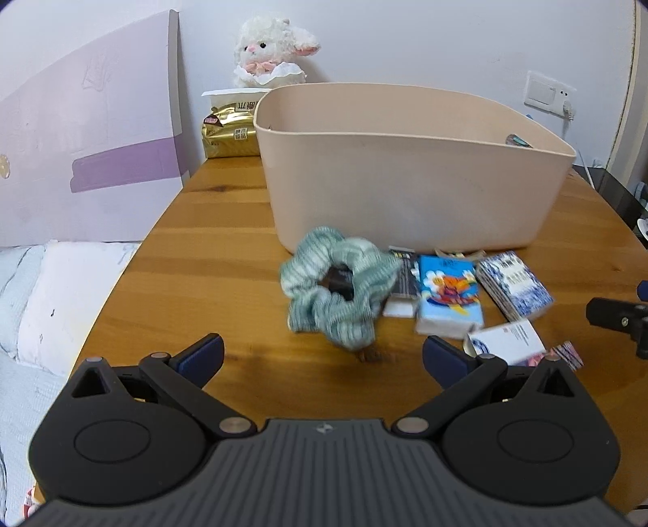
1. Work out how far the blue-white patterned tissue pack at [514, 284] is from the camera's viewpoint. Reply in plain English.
Somewhere near 215 mm.
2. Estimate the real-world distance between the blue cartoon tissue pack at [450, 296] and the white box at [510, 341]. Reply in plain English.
Straight line: 58 mm.
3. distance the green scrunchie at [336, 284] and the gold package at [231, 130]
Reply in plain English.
Roughly 342 mm.
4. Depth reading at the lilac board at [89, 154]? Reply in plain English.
Somewhere near 547 mm.
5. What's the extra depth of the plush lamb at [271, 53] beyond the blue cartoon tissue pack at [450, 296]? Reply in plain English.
221 mm.
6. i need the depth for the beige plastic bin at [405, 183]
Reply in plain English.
Maybe 202 mm.
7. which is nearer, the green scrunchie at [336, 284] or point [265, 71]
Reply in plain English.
I'd say the green scrunchie at [336, 284].
